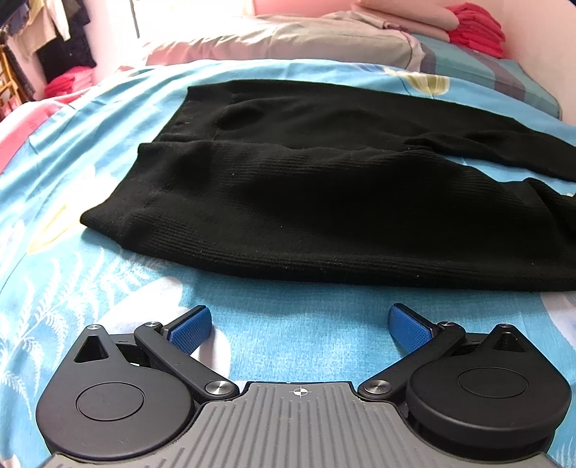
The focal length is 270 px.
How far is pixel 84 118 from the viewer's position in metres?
0.318

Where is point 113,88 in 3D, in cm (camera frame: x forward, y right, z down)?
(35.8, -35.1, -29.7)

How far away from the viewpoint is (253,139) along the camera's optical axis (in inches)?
10.13

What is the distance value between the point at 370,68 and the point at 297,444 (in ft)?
1.592

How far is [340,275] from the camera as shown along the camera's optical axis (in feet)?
0.494

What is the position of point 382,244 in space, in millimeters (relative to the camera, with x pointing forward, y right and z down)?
(166, 54, 0)

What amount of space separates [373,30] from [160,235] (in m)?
1.035

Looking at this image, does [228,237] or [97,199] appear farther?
[97,199]

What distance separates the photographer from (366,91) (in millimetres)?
309

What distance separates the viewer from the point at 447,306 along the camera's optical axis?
145mm

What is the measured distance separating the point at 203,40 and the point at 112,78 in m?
0.439

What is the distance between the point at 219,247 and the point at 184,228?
32 millimetres

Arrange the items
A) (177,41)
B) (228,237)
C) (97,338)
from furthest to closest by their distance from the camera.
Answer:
1. (177,41)
2. (228,237)
3. (97,338)

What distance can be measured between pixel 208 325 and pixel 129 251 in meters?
0.095

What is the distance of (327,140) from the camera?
250 millimetres

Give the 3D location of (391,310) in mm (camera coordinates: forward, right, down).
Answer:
(135, 50, 35)

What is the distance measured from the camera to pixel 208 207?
194mm

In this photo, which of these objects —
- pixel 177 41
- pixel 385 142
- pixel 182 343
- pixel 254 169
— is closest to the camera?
pixel 182 343

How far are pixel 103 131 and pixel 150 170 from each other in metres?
0.189

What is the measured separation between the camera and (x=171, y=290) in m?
0.153

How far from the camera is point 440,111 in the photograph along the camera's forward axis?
11.17 inches

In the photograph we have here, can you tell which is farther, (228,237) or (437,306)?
(228,237)

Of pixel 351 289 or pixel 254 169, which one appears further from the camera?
pixel 254 169
